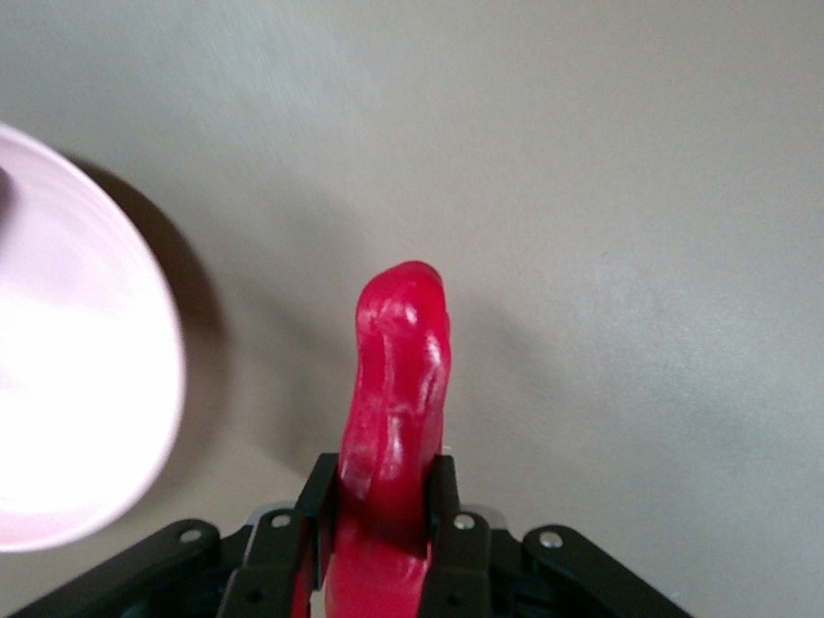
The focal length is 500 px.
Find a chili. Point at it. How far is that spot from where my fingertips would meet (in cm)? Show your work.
Where the fingertips would meet: pixel (384, 503), depth ~ 16.4 cm
Chili: pixel (402, 372), depth ~ 13.3 cm
Ahead = object depth - fingertip depth = 13.3 - 16.4 = -3.1 cm
Right of the fingertips ~ 0.7 cm
Down from the fingertips ~ -4.7 cm
Total distance = sqrt(ahead**2 + right**2 + down**2) = sqrt((-3.1)**2 + 0.7**2 + (-4.7)**2) = 5.7 cm
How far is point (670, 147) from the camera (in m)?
0.21
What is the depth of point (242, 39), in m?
0.21
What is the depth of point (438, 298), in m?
0.14
